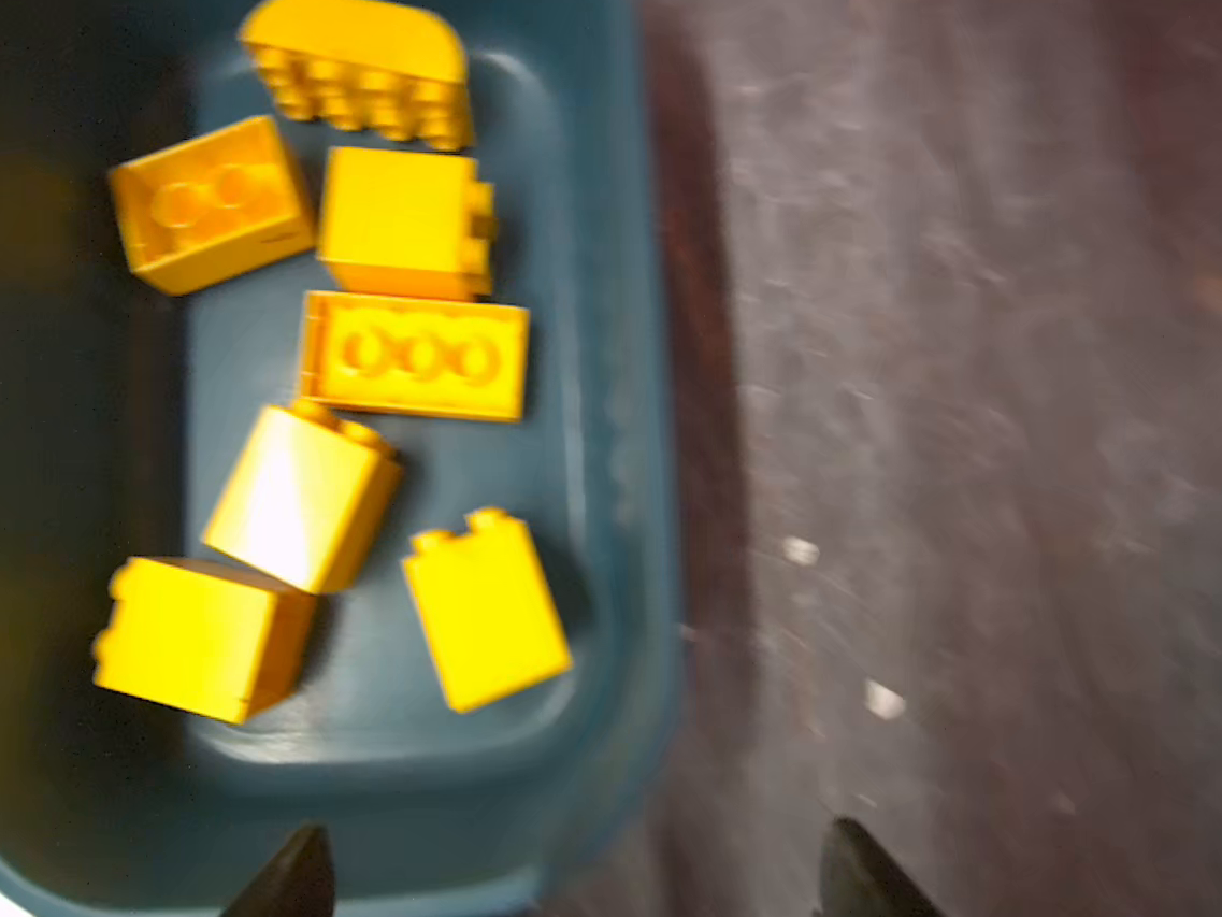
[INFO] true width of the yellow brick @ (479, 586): 1.3 inches.
